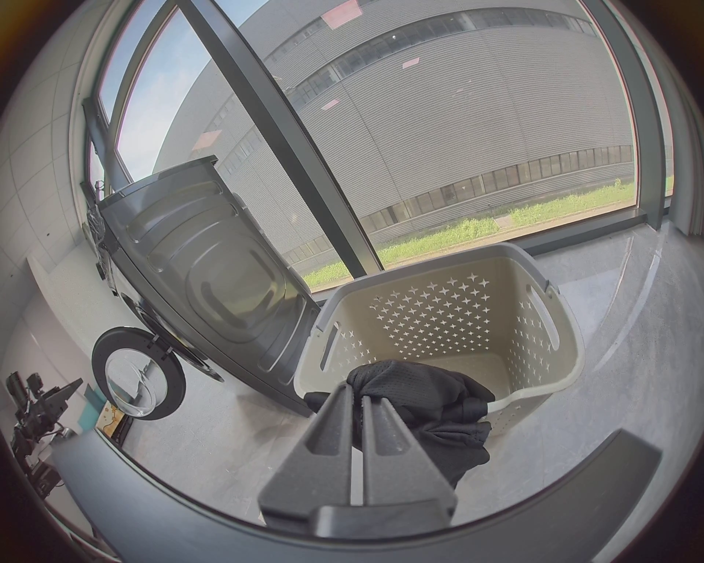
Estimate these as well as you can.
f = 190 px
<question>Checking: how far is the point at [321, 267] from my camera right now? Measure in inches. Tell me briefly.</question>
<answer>Estimated at 38.7 inches.</answer>
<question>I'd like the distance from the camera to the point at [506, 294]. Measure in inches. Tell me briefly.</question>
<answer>About 12.0 inches from the camera.</answer>
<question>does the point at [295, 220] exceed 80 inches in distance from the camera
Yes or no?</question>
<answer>No.</answer>
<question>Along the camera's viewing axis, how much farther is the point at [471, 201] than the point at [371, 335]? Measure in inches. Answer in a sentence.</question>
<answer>It's 5.3 inches farther away.</answer>
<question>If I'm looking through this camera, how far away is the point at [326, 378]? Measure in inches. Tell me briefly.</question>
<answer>Around 13.1 inches.</answer>
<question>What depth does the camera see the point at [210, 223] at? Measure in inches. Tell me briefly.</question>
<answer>Close to 16.8 inches.</answer>
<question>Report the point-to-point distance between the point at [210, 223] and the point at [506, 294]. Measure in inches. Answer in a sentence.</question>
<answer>They're about 28.0 inches apart.</answer>
